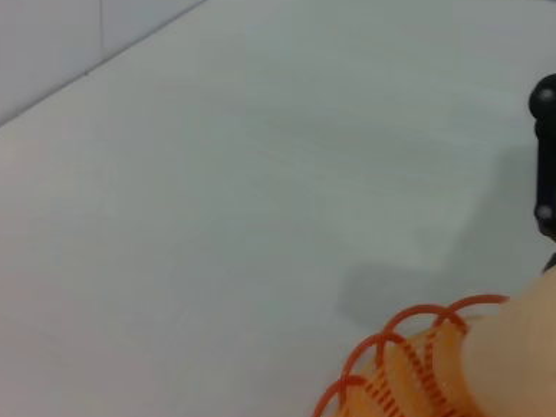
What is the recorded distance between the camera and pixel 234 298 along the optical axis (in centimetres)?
43.5

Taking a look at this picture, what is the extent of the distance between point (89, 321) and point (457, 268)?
0.194 metres

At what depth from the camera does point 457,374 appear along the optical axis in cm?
37.2

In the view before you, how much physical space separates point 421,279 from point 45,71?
0.898 ft

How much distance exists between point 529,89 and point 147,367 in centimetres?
40.2

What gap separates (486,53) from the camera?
2.324 feet

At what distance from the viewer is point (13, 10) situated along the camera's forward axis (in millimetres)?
513

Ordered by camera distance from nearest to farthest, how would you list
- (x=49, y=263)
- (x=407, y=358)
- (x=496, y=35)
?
(x=407, y=358) < (x=49, y=263) < (x=496, y=35)

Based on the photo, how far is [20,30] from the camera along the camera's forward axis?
20.67 inches

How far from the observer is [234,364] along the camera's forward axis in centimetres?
39.9

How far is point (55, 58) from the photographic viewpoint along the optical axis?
567 millimetres

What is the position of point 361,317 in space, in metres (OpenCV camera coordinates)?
(0.041, 0.054, 0.432)

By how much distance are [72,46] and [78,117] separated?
0.053 meters

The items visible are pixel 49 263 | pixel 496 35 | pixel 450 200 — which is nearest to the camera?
pixel 49 263

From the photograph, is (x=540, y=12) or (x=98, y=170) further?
(x=540, y=12)

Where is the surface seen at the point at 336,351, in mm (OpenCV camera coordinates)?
(28, 67, 411)

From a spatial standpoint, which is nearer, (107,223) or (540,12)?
(107,223)

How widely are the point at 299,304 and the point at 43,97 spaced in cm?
24.1

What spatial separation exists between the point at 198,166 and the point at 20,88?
4.73 inches

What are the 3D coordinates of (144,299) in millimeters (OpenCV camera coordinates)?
(-64, 44, 428)

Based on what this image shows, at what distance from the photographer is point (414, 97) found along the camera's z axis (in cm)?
63.3

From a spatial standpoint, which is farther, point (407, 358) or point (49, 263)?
point (49, 263)

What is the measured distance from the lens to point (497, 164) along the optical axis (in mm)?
566
